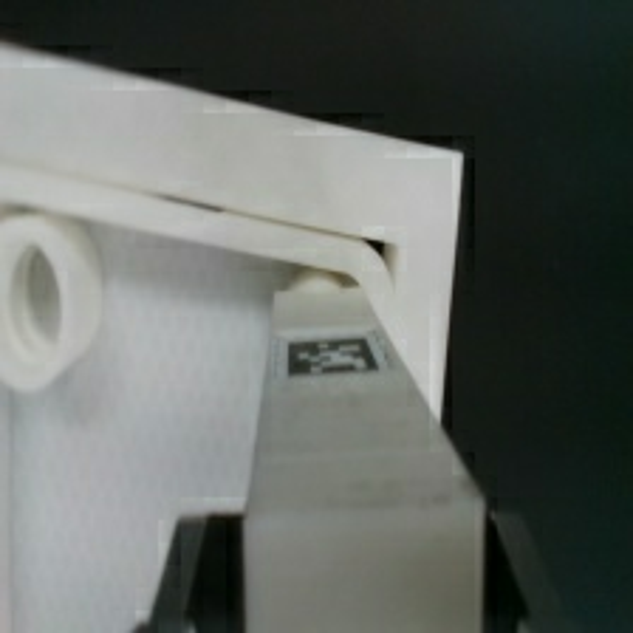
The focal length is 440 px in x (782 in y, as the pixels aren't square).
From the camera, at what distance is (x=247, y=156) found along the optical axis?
0.154m

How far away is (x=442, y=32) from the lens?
0.178 metres

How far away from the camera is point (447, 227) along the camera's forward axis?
0.517 ft

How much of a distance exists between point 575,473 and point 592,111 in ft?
0.285

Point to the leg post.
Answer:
(354, 453)

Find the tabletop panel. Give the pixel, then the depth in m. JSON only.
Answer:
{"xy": [170, 397], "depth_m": 0.185}

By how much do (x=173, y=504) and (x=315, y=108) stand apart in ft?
0.360

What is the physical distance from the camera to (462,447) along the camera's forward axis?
19.3 centimetres

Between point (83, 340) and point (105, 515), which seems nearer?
point (83, 340)

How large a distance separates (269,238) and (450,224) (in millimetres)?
64

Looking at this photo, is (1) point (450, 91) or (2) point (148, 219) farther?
(1) point (450, 91)

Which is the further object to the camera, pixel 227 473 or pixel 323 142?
pixel 227 473

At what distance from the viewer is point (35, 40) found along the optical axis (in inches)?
6.76

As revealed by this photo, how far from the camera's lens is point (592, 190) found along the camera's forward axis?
0.185m

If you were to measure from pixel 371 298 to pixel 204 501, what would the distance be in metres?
0.088

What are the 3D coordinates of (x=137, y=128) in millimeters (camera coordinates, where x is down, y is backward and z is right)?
(-35, -152, -62)

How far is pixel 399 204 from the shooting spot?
0.157m

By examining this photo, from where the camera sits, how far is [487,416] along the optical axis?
0.192 meters

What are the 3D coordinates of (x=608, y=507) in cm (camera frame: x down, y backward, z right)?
(4.9, -19.9, 12.8)
